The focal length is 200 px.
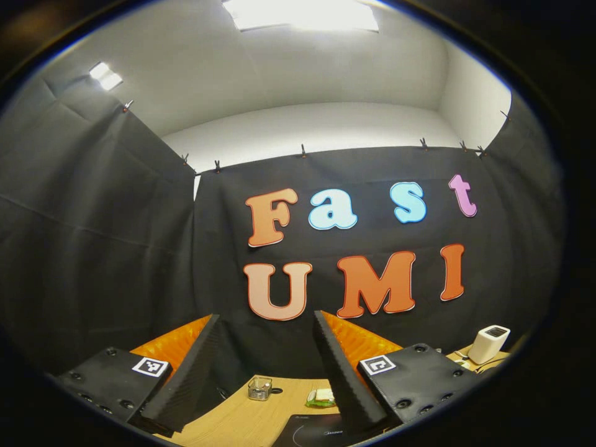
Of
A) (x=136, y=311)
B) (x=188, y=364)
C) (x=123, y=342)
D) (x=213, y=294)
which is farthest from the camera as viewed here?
(x=213, y=294)

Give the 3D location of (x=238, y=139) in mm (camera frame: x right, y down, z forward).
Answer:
(-599, -1018, 1859)

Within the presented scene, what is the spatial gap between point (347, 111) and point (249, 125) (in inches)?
43.46

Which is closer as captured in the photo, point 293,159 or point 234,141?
point 293,159

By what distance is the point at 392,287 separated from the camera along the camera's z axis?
71.3 centimetres

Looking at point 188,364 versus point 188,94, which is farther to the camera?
point 188,94

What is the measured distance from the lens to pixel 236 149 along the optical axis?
5.928ft

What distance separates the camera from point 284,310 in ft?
2.541

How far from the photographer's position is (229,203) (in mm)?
977

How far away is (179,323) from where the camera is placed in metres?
0.665

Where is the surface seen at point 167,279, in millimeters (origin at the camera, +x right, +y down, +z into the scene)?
(-546, 276, 686)

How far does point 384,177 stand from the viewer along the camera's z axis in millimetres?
875

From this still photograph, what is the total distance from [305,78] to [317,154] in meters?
1.504

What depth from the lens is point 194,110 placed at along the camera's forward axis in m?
1.838

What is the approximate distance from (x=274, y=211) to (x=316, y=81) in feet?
6.221

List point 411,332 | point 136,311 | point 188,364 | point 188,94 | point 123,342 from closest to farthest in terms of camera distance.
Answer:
point 188,364, point 123,342, point 136,311, point 411,332, point 188,94

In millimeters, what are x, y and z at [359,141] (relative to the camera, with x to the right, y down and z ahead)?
(592, -843, 1630)

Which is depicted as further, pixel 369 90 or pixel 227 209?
pixel 369 90

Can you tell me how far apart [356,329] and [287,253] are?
748 millimetres

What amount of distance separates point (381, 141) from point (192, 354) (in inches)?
78.24

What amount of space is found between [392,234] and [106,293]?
108.9 cm

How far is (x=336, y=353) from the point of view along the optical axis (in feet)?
0.278

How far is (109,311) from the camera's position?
1.133 feet
